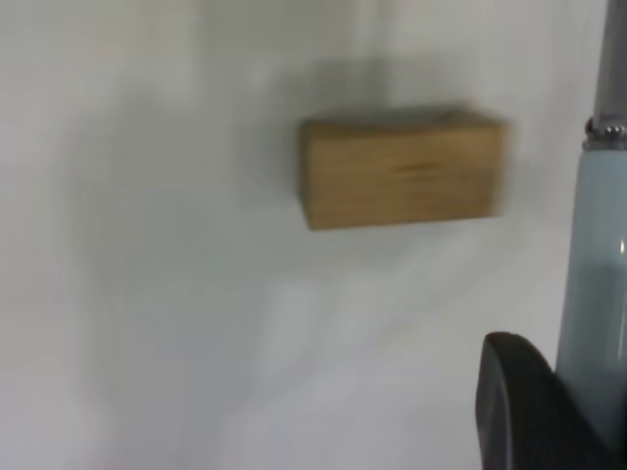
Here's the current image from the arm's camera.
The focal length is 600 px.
**Question:** Say whether the point at (521, 86) is located less than 38 centimetres from the camera that shot this. True or false?
**Answer:** True

**Question:** Check whether the distance from the camera to the point at (219, 211) exceeds 46 centimetres. True or false?
**Answer:** False

**Question:** I want to know how far the point at (163, 110) is from the point at (411, 48). Don't use digits.
**Answer:** Eight centimetres

